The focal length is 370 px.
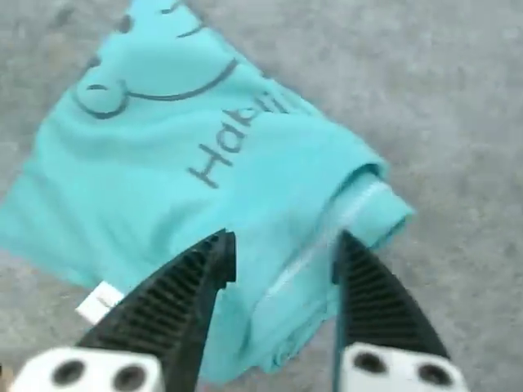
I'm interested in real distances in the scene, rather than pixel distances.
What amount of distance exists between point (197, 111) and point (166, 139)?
0.067 ft

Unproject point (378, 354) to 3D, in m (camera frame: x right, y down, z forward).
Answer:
(0.025, 0.033, 0.076)

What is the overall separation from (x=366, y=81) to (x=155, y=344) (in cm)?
15.9

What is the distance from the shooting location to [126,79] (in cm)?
18.2

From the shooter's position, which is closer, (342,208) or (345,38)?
(342,208)

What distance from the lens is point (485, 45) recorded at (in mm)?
183

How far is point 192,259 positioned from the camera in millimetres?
114

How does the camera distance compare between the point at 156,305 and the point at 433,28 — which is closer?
the point at 156,305

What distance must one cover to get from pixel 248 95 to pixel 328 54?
0.045 meters

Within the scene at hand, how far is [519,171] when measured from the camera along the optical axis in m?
0.192

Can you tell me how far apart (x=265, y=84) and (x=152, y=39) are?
5.8cm

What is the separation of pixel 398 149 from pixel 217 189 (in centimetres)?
9.6

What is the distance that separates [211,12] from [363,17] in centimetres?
7.5

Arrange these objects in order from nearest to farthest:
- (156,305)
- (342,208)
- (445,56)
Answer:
(156,305)
(342,208)
(445,56)

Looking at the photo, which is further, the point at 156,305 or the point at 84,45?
the point at 84,45

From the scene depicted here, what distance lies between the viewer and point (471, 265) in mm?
202

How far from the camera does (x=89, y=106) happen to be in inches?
7.29

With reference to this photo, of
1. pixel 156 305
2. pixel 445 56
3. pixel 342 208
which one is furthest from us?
pixel 445 56

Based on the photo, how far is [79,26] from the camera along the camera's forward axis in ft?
0.623

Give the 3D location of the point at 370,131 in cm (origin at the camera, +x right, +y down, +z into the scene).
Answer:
(5.9, -3.1, 19.2)

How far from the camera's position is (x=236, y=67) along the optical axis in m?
0.179

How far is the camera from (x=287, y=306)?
0.566 feet

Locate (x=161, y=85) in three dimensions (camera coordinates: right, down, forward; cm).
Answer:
(-4.7, -5.2, 18.2)
